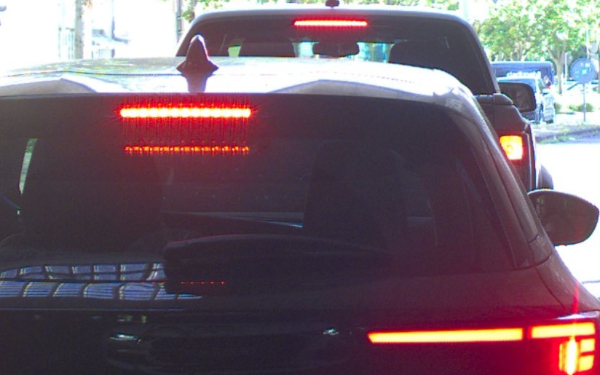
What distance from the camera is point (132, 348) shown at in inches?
170

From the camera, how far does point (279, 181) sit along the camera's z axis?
471 cm

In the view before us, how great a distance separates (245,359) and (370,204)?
1.96ft

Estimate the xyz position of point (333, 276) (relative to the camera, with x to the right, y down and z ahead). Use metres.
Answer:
(0.06, 0.16, 4.45)

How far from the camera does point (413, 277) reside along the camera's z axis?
4497 mm

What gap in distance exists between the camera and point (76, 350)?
4.29 m

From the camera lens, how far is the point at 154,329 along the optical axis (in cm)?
439

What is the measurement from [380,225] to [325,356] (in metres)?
0.30

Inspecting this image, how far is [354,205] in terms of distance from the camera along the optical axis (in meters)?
4.66

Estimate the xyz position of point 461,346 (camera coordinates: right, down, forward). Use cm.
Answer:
(28, 27, 432)

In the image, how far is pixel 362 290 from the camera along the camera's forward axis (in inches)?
174

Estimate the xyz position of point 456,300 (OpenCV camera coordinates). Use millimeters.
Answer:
(280, 200, 4465)

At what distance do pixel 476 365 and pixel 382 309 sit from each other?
0.19 metres

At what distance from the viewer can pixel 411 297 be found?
14.9 ft

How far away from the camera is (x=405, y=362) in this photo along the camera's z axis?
4.35 m

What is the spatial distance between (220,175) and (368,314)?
529 millimetres

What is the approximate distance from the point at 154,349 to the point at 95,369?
107mm
